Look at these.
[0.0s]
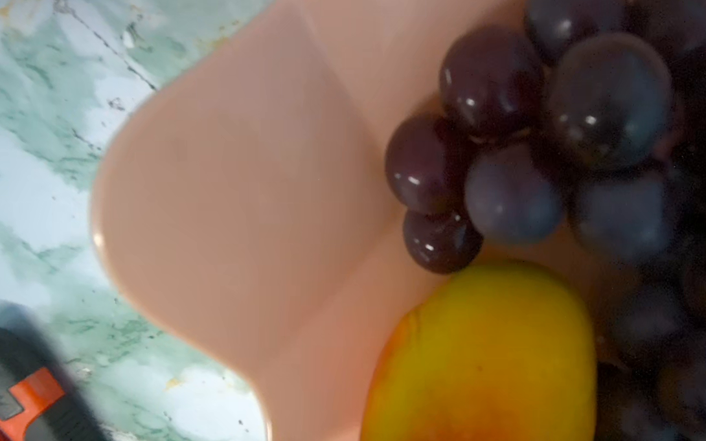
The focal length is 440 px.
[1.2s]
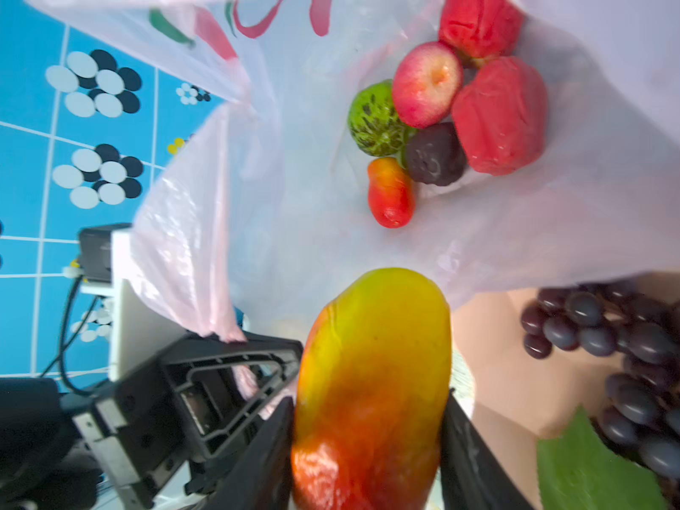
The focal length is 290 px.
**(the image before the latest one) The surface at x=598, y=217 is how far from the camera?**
2.5 inches.

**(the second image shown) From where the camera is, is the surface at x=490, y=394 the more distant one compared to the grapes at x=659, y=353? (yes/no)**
Yes.

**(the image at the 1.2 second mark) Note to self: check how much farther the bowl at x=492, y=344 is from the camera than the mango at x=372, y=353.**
Roughly 5.0 inches.

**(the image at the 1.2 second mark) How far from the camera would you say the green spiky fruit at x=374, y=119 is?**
10.9 inches or so.

